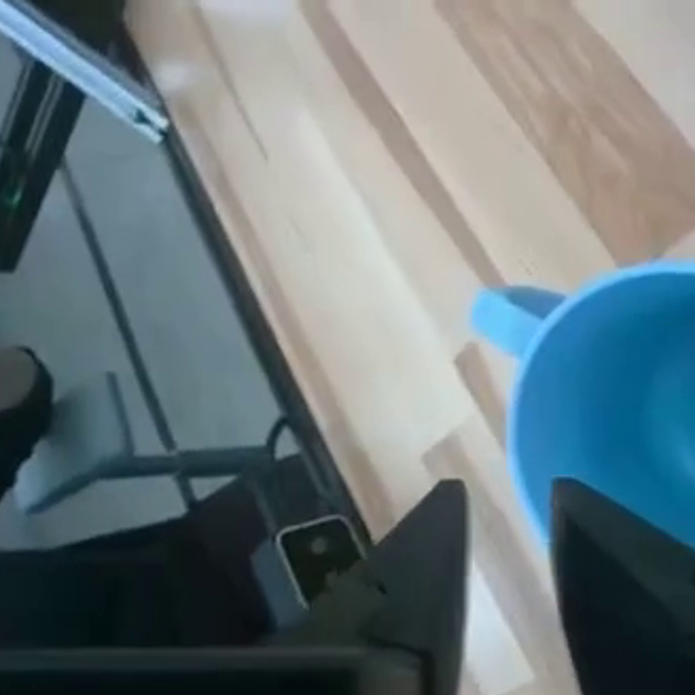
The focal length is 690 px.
Which side of the handle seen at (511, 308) would you tap to send it toward the middle of the picture, right or left? -> Right.
Were the photo reflected across its vertical midline, where would the handle end up, right or left? -> Left.
